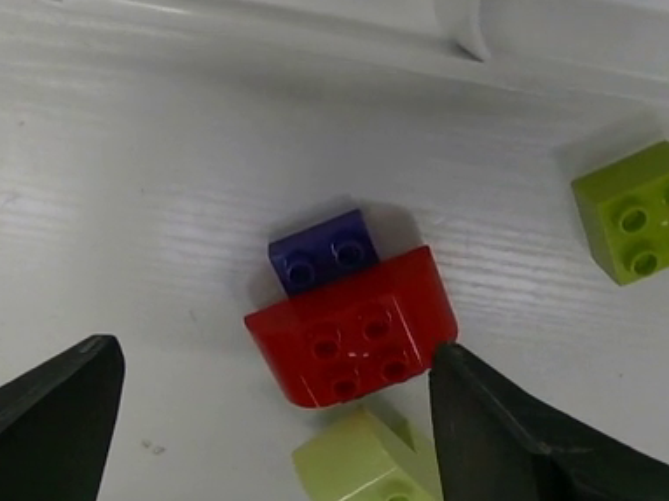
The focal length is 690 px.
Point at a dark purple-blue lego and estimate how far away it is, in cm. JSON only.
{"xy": [327, 252], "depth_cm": 21.3}
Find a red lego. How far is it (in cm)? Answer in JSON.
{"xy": [339, 341], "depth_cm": 20.4}
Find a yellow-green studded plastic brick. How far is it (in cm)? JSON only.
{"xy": [641, 205], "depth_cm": 19.7}
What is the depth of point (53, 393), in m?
0.109
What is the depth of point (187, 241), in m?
0.219
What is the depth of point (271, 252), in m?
0.216
